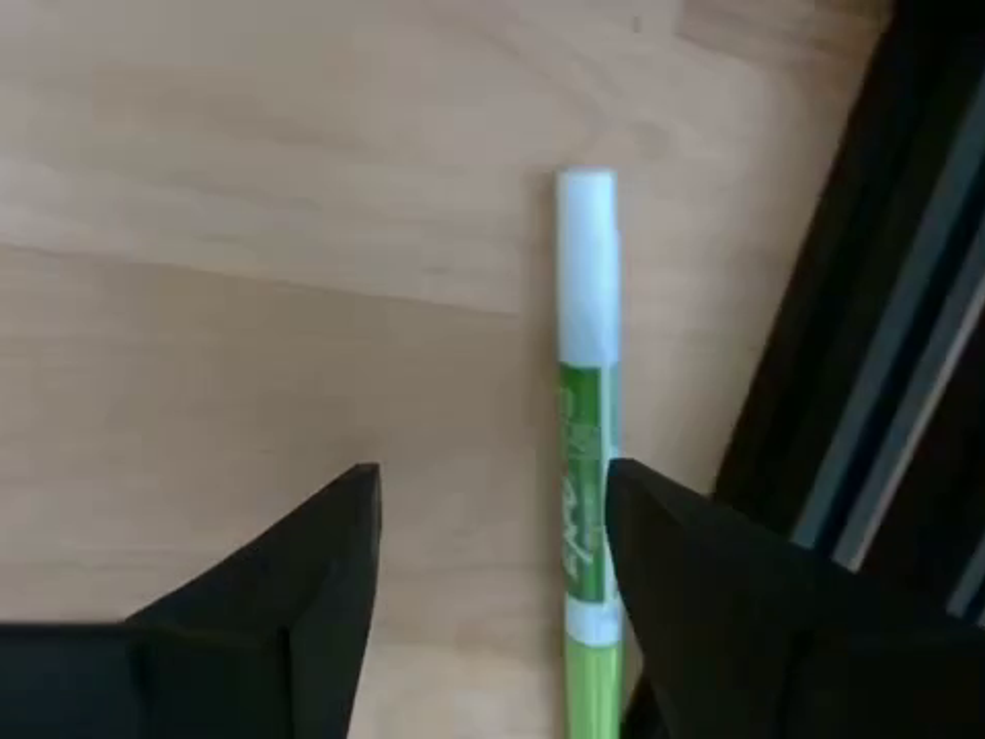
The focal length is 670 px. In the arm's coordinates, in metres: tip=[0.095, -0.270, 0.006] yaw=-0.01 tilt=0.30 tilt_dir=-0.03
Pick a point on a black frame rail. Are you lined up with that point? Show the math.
Black frame rail: at (914, 331)
Where the gripper would land: (452, 439)
Offset right in the picture ≈ 0.086 m
Offset up in the picture ≈ 0.020 m
Picture right, in the arm's axes = (cos(yaw), sin(yaw)) = (cos(-0.01), sin(-0.01)) = (1.000, -0.010)
Picture up, in the arm's axes = (-sin(yaw), cos(yaw)) = (0.010, 1.000)
Move = offset right × picture right + offset up × picture up = 0.086 × (1.000, -0.010) + 0.020 × (0.010, 1.000) = (0.086, 0.019) m
Target = tip + move = (0.095, -0.270) + (0.086, 0.019) = (0.181, -0.251) m
Length of the move = √(0.086² + 0.019²) = 0.088 m
Lined up (within 0.02 m)? 0.088 ≥ 0.02, so no
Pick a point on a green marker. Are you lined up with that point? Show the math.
Green marker: at (585, 413)
Where the gripper would land: (452, 439)
Offset right in the picture ≈ 0.024 m
Offset up in the picture ≈ 0.006 m
Picture right, in the arm's axes = (cos(yaw), sin(yaw)) = (cos(-0.01), sin(-0.01)) = (1.000, -0.010)
Picture up, in the arm's axes = (-sin(yaw), cos(yaw)) = (0.010, 1.000)
Move = offset right × picture right + offset up × picture up = 0.024 × (1.000, -0.010) + 0.006 × (0.010, 1.000) = (0.024, 0.006) m
Target = tip + move = (0.095, -0.270) + (0.024, 0.006) = (0.119, -0.264) m
Length of the move = √(0.024² + 0.006²) = 0.025 m
Lined up (within 0.02 m)? 0.025 ≥ 0.02, so no
